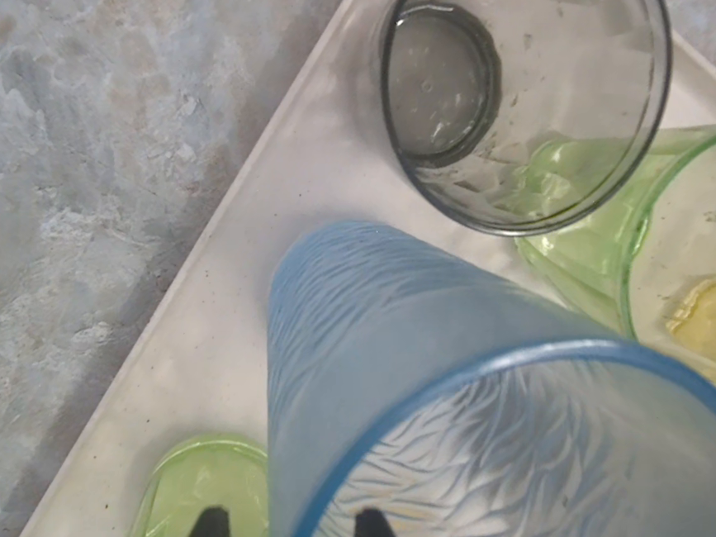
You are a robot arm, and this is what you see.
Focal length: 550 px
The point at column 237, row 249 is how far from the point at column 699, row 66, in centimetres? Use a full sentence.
distance from the point at column 699, row 66 to the point at column 237, row 249 is roughly 19.0 centimetres
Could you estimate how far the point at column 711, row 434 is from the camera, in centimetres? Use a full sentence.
The camera sees the point at column 711, row 434 at a depth of 9.9 centimetres.
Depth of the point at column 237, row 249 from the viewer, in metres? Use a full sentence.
The depth of the point at column 237, row 249 is 0.209 metres.
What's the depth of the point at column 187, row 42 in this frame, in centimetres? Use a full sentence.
The point at column 187, row 42 lies at roughly 19.0 centimetres from the camera.
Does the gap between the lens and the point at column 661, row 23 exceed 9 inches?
No
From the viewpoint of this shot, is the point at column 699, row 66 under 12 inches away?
Yes
